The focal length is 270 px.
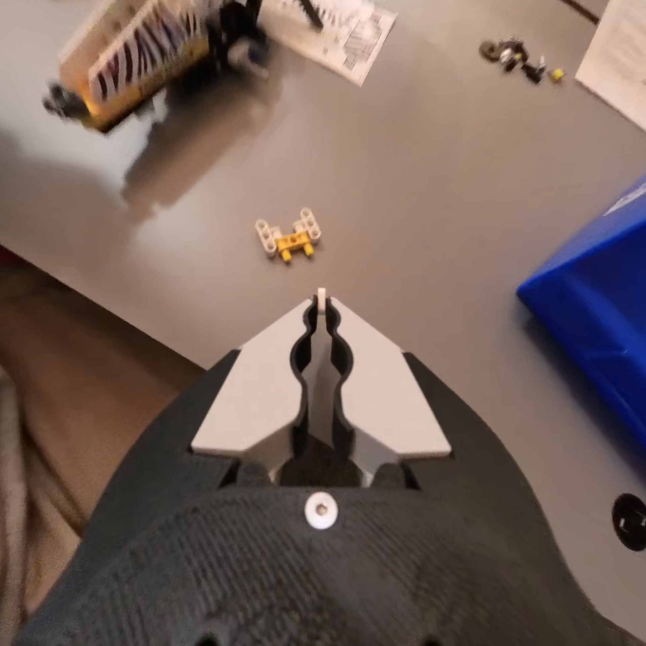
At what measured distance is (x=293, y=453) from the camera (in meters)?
0.08

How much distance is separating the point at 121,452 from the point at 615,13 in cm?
73.6

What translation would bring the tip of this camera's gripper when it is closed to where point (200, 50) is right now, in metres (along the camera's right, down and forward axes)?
(-0.080, -0.164, 0.024)

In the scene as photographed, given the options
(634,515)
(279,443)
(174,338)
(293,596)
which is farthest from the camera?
(634,515)

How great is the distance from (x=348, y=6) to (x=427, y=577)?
0.40 meters

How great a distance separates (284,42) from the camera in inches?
9.03

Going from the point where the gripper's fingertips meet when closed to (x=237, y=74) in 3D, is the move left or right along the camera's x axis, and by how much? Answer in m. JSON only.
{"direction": "left", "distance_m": 0.067}

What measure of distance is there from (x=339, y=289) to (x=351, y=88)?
0.18 m

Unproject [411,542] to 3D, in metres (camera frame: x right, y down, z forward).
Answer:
(0.015, 0.037, 0.046)

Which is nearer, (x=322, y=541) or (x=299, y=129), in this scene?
(x=322, y=541)

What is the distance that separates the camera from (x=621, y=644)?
0.17 m

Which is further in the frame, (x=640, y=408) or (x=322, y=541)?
(x=640, y=408)

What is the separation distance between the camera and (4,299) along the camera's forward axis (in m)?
0.20

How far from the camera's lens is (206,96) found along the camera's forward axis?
20.2cm

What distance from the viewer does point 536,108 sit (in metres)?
0.28

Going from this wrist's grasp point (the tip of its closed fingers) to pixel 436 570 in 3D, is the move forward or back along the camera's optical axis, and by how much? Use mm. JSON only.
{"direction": "back", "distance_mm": 110}

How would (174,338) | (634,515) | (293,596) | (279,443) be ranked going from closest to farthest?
(293,596), (279,443), (174,338), (634,515)

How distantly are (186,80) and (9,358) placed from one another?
0.776ft

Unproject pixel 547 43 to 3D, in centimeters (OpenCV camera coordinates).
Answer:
(25.3, -31.5, 30.6)

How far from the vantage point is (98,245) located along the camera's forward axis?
16.2 cm

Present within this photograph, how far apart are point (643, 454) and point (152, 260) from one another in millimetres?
374

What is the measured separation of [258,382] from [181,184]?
166mm

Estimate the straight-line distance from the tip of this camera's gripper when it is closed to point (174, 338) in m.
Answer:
0.09

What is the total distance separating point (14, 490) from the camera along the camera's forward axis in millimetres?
154

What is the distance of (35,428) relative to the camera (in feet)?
0.61

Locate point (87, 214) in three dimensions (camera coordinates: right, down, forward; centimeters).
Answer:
(-14.3, -6.6, 16.5)
